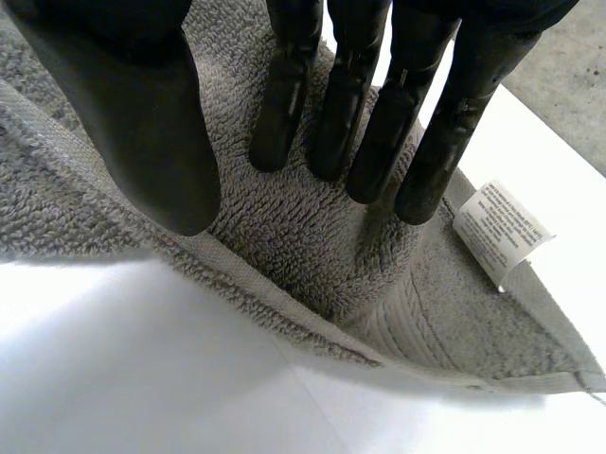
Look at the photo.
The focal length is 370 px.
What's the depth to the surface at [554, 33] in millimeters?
Close to 479 mm.
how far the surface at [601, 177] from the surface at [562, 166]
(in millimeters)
Best guess: 66 mm.
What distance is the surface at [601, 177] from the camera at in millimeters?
Roughly 479 mm from the viewpoint.
